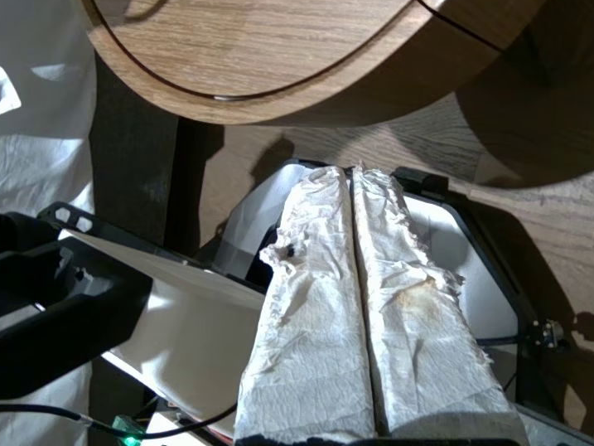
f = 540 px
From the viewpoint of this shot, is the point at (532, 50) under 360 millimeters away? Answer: no
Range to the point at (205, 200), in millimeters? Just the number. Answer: 1209
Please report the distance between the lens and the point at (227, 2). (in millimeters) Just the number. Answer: 348
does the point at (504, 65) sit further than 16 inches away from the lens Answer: yes
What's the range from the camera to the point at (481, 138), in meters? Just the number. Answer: 0.844
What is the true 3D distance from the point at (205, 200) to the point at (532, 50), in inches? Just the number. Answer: 28.9
